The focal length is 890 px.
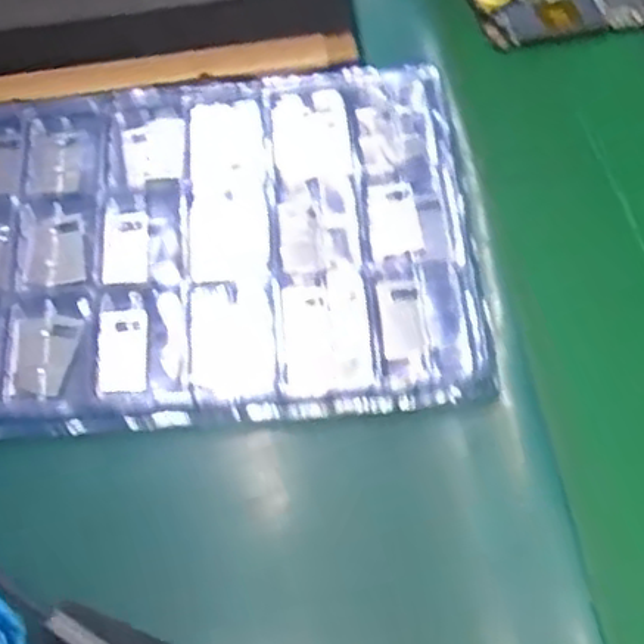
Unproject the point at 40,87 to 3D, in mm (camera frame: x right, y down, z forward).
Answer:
(-171, -142, 540)

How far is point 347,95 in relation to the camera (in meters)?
0.522

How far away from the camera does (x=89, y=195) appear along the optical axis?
1.604 ft

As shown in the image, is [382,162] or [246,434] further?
[382,162]

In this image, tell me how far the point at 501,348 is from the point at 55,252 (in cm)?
24.3

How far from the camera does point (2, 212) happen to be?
50.0 centimetres

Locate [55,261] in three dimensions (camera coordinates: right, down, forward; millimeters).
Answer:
(-144, -33, 476)

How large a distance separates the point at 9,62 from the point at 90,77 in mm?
50

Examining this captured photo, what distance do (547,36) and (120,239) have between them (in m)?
0.298

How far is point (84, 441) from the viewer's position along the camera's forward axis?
1.416ft

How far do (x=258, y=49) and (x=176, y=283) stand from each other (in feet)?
0.566

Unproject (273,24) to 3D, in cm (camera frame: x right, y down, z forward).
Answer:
(-2.9, -17.7, 54.1)

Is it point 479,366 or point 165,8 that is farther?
point 165,8

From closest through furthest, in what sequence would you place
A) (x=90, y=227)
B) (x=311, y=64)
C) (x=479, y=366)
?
(x=479, y=366)
(x=90, y=227)
(x=311, y=64)

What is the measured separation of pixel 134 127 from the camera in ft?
1.724

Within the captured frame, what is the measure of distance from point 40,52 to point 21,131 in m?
0.050

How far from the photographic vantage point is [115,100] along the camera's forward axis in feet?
1.725

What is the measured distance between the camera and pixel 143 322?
45.3 cm

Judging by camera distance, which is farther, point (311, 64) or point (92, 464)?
point (311, 64)

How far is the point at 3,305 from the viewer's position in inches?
17.93

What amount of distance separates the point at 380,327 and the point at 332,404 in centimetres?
4.7

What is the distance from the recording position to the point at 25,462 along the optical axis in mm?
432

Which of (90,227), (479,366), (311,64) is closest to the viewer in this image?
(479,366)
